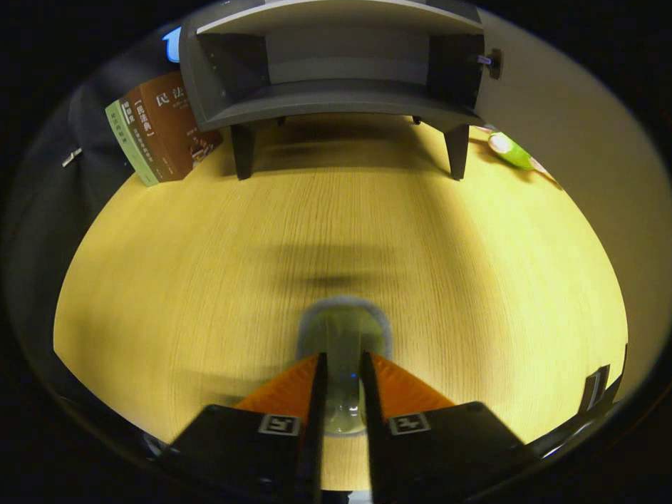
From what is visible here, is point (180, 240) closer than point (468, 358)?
No

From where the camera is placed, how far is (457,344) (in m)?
0.175

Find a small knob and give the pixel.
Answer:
(494, 63)

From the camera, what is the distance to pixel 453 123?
0.242 meters

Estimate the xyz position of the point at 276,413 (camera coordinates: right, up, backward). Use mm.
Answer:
(-27, -80, -76)

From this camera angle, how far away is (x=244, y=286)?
226mm

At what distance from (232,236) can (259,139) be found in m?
0.291

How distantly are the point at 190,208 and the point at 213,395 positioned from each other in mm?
298

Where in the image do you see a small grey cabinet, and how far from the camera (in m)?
(340, 102), 0.208 m

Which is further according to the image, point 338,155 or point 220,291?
point 338,155

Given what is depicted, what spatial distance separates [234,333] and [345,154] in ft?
1.090

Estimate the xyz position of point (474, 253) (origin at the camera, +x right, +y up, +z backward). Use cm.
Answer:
(15.6, 0.0, -23.0)

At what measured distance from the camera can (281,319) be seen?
20.4cm

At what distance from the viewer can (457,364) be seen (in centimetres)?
16.5

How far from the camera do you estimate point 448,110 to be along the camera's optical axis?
20.0cm

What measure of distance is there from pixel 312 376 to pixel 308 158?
349mm

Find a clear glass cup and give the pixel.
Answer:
[343,329]

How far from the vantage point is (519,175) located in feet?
1.047

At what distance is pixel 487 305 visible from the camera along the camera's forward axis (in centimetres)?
19.4

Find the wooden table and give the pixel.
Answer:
(169, 279)

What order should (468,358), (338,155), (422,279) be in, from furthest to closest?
(338,155)
(422,279)
(468,358)
